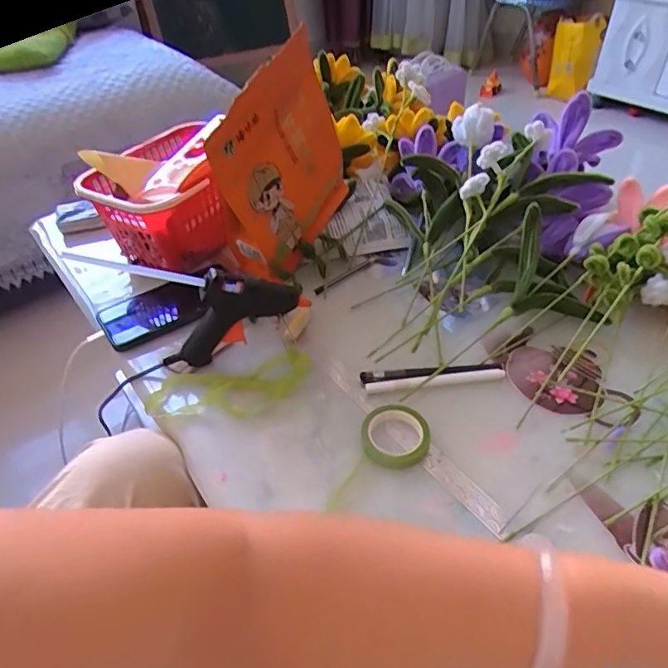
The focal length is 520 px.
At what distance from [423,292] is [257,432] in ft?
0.85

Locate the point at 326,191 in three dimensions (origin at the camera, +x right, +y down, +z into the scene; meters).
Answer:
(-0.009, -0.185, 0.670)

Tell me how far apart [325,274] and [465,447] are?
0.928 ft

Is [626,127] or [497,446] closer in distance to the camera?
[497,446]

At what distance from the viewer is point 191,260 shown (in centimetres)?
67.7

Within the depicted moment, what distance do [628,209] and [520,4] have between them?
7.523 ft

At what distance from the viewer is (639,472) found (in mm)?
436

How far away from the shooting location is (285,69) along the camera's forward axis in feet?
1.73

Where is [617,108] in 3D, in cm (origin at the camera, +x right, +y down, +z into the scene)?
(115.0, -91.7, 210.1)

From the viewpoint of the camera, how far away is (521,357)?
1.801ft

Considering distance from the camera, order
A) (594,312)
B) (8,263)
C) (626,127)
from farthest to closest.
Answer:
(626,127) → (8,263) → (594,312)

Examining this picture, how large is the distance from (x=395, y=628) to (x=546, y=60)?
2585 mm

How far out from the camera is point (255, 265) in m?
0.66

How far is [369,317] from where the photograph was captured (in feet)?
1.93

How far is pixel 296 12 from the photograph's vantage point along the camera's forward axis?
2339mm

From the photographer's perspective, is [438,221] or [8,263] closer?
[438,221]

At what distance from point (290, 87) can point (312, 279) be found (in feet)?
0.70

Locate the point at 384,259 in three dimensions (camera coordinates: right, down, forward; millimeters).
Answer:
(66, -97, 678)

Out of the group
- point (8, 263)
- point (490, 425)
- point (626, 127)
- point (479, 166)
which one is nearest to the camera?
point (490, 425)

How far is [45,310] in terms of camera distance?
4.554 feet

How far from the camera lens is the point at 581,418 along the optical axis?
0.47m

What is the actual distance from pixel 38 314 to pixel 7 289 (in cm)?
10.3

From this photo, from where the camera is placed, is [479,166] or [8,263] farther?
[8,263]
